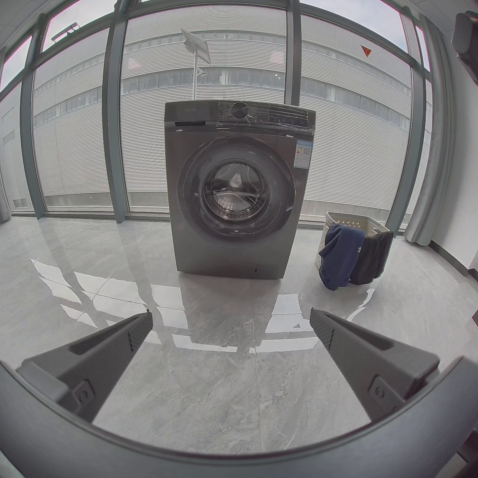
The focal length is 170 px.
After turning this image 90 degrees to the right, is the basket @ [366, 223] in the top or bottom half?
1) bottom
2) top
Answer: 1)
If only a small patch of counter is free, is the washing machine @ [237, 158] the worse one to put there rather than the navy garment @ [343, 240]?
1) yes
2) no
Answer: 1)
